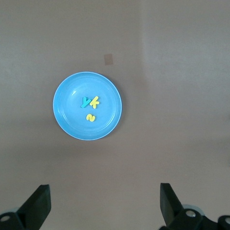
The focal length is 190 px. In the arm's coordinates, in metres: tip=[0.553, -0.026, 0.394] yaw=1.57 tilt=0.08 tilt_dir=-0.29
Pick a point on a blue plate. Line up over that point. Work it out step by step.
Blue plate: pixel (106, 120)
Going straight down, the gripper lands at: (117, 116)
Error right in the image ≈ -0.034 m
Error up in the image ≈ -0.014 m
Image right, in the arm's axes = (cos(yaw), sin(yaw)) = (cos(1.57), sin(1.57)) = (0.001, 1.000)
Image up, in the arm's axes = (-sin(yaw), cos(yaw)) = (-1.000, 0.001)
Move = error right · image right + error up · image up = -0.034 · (0.001, 1.000) + (-0.014) · (-1.000, 0.001) = (0.014, -0.034) m
New position = tip + move = (0.553, -0.026) + (0.014, -0.034) = (0.567, -0.060) m
Length of the move = √(0.014² + (-0.034)²) = 0.037 m
Lined up before moving (within 0.02 m)? 0.037 ≥ 0.02, so no
